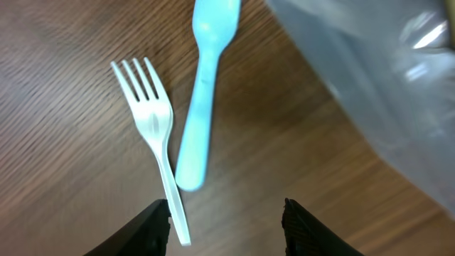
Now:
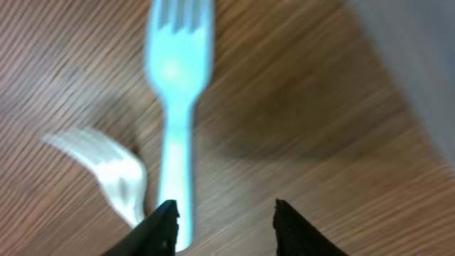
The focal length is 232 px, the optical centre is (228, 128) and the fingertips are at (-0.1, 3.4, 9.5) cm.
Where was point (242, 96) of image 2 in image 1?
[252, 55]
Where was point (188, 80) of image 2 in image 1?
[220, 35]
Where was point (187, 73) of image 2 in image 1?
[220, 28]
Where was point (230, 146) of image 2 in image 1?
[239, 96]
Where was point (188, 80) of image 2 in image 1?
[220, 34]
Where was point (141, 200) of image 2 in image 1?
[168, 138]
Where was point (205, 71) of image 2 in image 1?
[233, 29]
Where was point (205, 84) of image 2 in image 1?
[231, 40]
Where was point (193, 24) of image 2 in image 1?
out of view
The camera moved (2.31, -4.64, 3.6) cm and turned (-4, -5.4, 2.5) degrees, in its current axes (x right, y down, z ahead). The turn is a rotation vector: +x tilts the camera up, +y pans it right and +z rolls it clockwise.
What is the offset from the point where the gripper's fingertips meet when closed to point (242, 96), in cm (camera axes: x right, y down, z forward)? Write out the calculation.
Match in image 1: (252, 55)
Lens distortion: small
Corrected for the turn = (252, 55) rotated by (4, 5.4, -2.5) degrees = (272, 34)
Disparity in y = 34 − 96 = -62 px
Pixels from centre = 34 − 128 = -94 px
Depth = (focal length × move down − pixels from centre × move ahead) / disparity = (232 × (-4.64) − (-94) × 3.6) / (-62) = (-1076.48 − (-338.4)) / (-62) = -738.08 / (-62) = 11.9 cm
Right of the camera = (x − centre x) × depth / focal length = (242 − 228) × 11.9 / 232 = 0.7 cm
Down from the camera = (y − centre y) × depth / focal length = (96 − 128) × 11.9 / 232 = -1.6 cm
Offset = (right, down, depth) − fingertips = (0.7, -1.6, 11.9) − (-0.1, 3.4, 9.5) = (0.8, -5.0, 2.4) cm
Between the fingers? no
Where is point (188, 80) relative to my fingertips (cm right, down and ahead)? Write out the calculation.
Match in image 1: (220, 35)
Lens distortion: small
Corrected for the turn = (220, 35) rotated by (4, 5.4, -2.5) degrees = (237, 16)
Disparity in y = 16 − 80 = -64 px
Pixels from centre = 16 − 128 = -112 px
Depth = (focal length × move down − pixels from centre × move ahead) / disparity = (232 × (-4.64) − (-112) × 3.6) / (-64) = (-1076.48 − (-403.2)) / (-64) = -673.28 / (-64) = 10.5 cm
Right of the camera = (x − centre x) × depth / focal length = (188 − 228) × 10.5 / 232 = -1.8 cm
Down from the camera = (y − centre y) × depth / focal length = (80 − 128) × 10.5 / 232 = -2.2 cm
Offset = (right, down, depth) − fingertips = (-1.8, -2.2, 10.5) − (-0.1, 3.4, 9.5) = (-1.7, -5.6, 1.0) cm
Between the fingers? no
